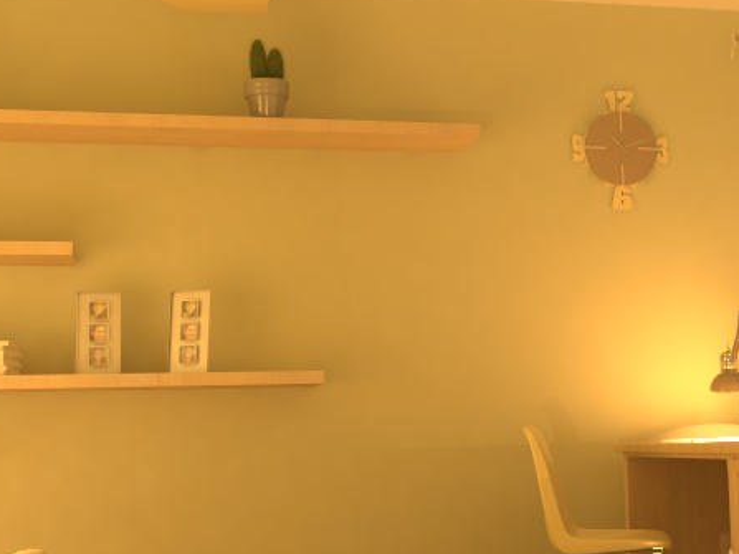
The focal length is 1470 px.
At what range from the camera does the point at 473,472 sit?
4.97 meters

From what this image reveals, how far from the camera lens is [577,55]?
17.1 feet

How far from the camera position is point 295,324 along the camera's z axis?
16.2ft

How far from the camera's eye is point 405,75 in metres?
5.09

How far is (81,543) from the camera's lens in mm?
4750

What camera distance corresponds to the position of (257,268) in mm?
4935

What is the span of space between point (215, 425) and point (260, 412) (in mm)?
149

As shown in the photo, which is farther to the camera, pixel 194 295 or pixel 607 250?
pixel 607 250

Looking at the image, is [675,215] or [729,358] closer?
[729,358]

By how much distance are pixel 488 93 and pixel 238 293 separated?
1.12 m

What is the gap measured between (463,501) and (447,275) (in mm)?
772

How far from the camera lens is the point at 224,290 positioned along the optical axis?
4911mm

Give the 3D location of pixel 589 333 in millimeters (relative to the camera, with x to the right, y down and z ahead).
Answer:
(770, 198, 5094)

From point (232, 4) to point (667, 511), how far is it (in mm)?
2208

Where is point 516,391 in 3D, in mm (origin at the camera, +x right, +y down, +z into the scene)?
(507, 393, 5029)

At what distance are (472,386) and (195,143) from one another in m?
1.23

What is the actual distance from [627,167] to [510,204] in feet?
1.48

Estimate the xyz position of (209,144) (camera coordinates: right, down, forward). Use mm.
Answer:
(-523, -436, 4914)

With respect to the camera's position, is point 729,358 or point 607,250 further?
point 607,250

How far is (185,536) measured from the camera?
480 centimetres

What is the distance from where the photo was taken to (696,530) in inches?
193
